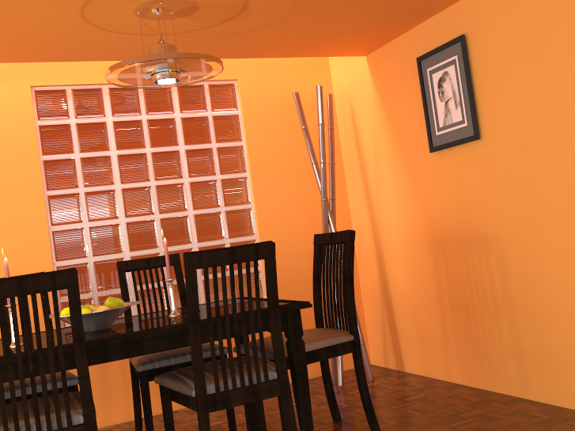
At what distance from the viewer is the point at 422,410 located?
2.95m

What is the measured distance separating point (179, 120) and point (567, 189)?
2076 mm

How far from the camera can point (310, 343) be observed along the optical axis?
2.61 meters

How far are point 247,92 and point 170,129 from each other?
1.60 feet

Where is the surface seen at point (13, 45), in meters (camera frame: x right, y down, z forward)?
(-1.09, -0.68, 2.84)

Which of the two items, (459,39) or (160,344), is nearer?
(160,344)

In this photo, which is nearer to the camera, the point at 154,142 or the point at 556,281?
the point at 556,281

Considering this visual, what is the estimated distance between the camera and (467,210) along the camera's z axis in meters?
3.12

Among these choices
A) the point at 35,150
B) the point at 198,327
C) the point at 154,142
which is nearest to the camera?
the point at 198,327

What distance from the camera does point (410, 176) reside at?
350 cm

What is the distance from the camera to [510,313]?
115 inches

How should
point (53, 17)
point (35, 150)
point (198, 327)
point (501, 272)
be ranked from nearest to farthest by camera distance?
point (198, 327) → point (53, 17) → point (501, 272) → point (35, 150)

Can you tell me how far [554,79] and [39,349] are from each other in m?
1.97

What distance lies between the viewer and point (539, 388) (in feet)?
9.24

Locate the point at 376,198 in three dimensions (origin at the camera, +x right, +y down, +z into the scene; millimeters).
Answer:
(487, -91, 3835)

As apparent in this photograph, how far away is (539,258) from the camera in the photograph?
2.73 meters

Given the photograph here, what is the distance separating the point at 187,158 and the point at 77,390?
5.02 ft

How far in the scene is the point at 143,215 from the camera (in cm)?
367

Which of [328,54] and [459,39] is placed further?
[328,54]

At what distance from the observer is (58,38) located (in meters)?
2.82

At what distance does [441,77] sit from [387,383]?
1.54 metres

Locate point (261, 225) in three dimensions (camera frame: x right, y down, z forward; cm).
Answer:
(-14, 6, 390)

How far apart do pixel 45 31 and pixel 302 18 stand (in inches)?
40.6
